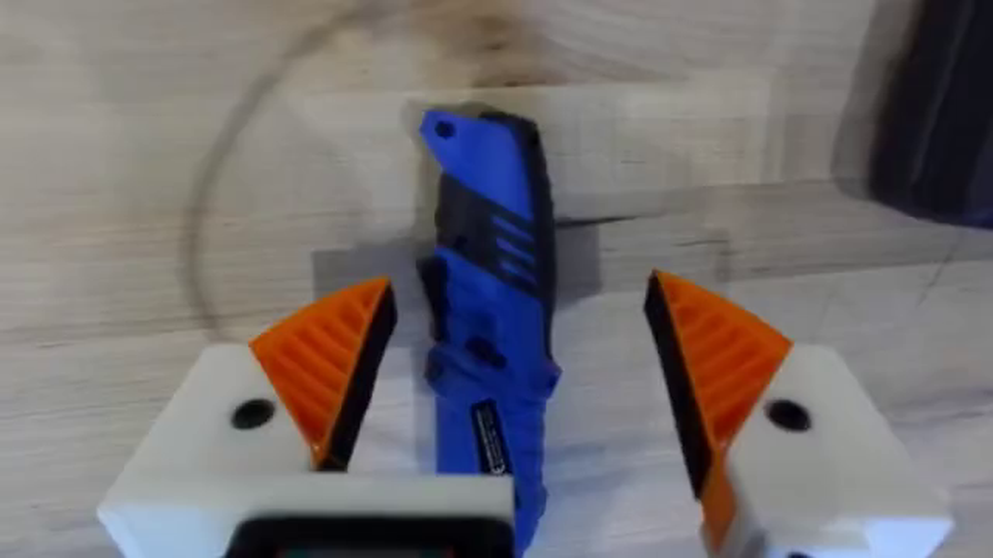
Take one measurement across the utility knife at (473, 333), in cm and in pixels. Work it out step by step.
Actual size ≈ 4.7 cm
Endpoints: (431, 335), (551, 330)
Size in pixels = √((551 - 431)² + (335 - 330)²) = 120 px
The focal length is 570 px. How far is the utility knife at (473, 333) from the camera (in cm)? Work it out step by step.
Depth = focal length × actual size / size in pixels = 570 × 4.7 / 120 = 22.3 cm
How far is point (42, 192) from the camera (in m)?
0.21
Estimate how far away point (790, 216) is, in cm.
26.8
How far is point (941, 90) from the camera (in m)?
0.23
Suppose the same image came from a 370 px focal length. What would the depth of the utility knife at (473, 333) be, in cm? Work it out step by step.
Depth = focal length × actual size / size in pixels = 370 × 4.7 / 120 = 14.5 cm
